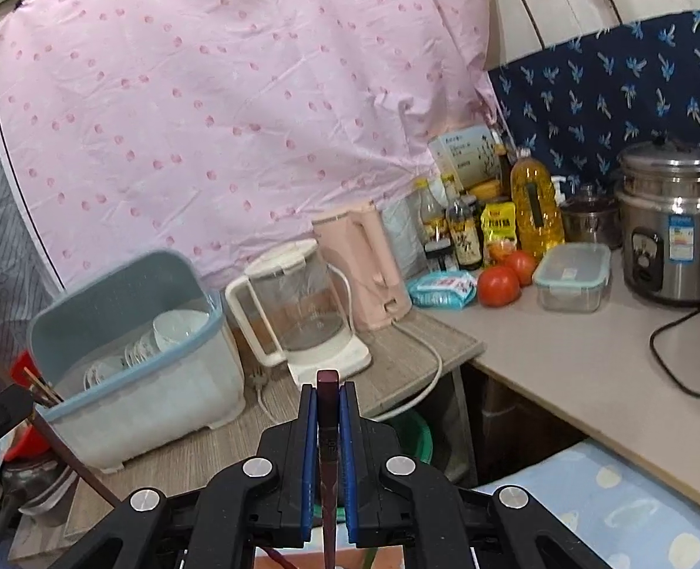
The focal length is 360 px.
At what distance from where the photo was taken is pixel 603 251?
23.40 inches

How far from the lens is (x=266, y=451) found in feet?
0.28

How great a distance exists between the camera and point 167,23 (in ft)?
1.89

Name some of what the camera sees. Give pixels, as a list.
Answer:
- blue dotted tablecloth (650, 535)
- maroon chopstick (328, 488)

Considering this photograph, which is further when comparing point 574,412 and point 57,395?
point 57,395

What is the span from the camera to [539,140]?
2.970 feet

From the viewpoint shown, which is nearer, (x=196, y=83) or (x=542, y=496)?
(x=542, y=496)

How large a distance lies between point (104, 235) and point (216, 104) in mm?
368

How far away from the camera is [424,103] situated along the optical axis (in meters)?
0.90

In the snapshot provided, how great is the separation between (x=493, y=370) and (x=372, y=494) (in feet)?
1.70

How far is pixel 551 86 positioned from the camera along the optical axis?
2.471ft

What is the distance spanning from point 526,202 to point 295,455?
0.77 m

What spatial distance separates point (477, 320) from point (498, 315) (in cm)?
4.3

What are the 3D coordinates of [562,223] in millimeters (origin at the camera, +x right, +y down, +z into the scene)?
(475, -143, 710)

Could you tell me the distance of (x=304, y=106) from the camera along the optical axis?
75.6cm

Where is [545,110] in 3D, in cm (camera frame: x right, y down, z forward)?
(54.3, -48.6, 82.1)

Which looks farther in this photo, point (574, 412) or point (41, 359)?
point (41, 359)

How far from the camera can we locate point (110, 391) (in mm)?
449
